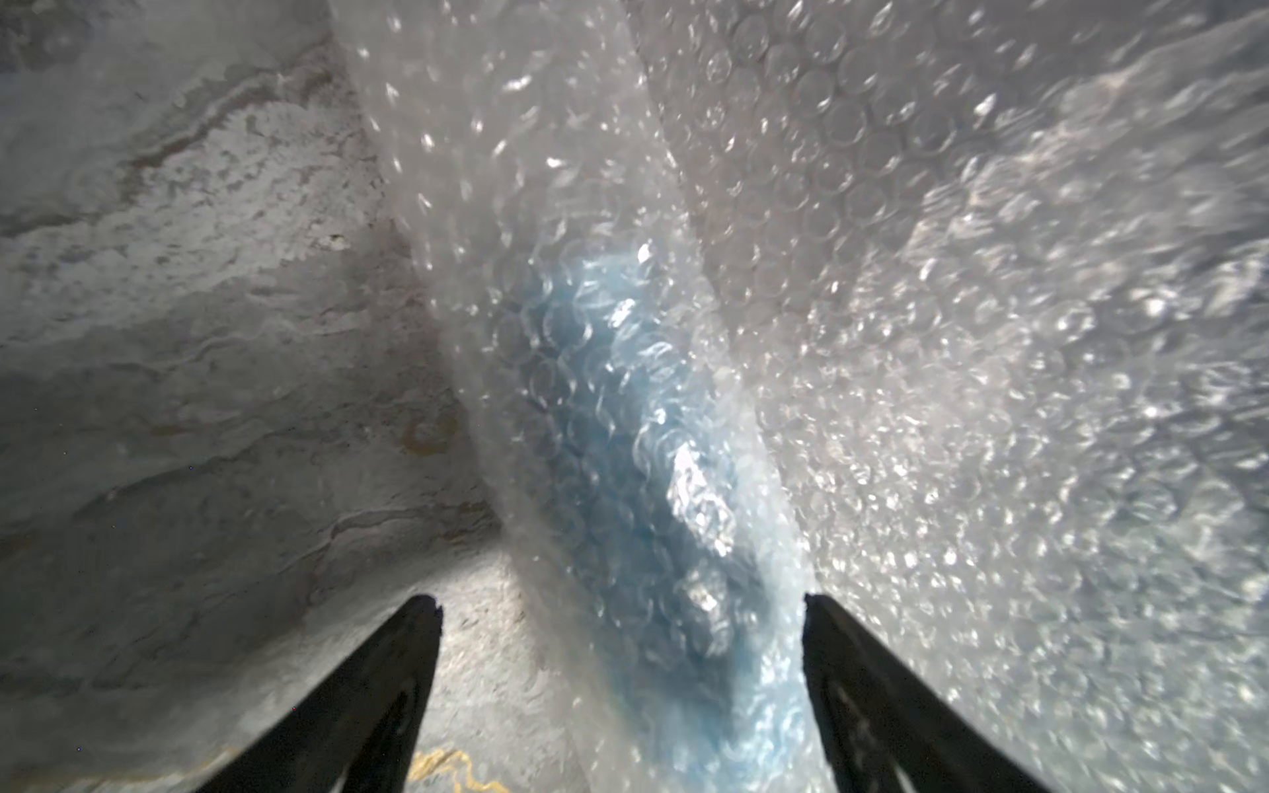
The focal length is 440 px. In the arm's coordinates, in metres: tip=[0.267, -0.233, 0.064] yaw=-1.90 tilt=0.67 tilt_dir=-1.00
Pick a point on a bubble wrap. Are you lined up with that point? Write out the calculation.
Bubble wrap: pixel (1015, 359)
Where the gripper would land, going straight down: (557, 557)
Error right in the picture ≈ 0.069 m
Error up in the picture ≈ 0.054 m
Picture right, in the arm's axes = (cos(yaw), sin(yaw)) = (cos(-1.90), sin(-1.90)) = (-0.323, -0.946)
Picture up, in the arm's axes = (-sin(yaw), cos(yaw)) = (0.946, -0.323)
Move = error right * picture right + error up * picture up = 0.069 * (-0.323, -0.946) + 0.054 * (0.946, -0.323) = (0.029, -0.083) m
New position = tip + move = (0.267, -0.233) + (0.029, -0.083) = (0.296, -0.316) m
Distance to move = sqrt(0.029^2 + (-0.083)^2) = 0.088 m
Lined up (within 0.02 m)? 0.088 >= 0.02, so no
